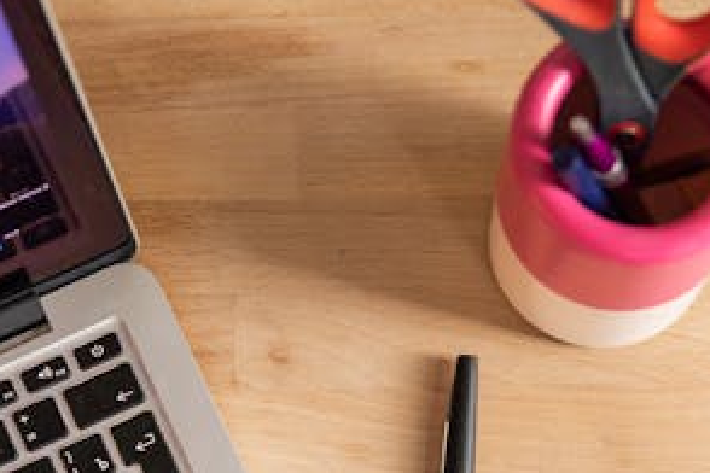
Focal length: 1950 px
What distance is there between the white band on cup near (575, 312) and the pencil cup near (600, 249)? Report lengths in cm.
Answer: approx. 6 centimetres
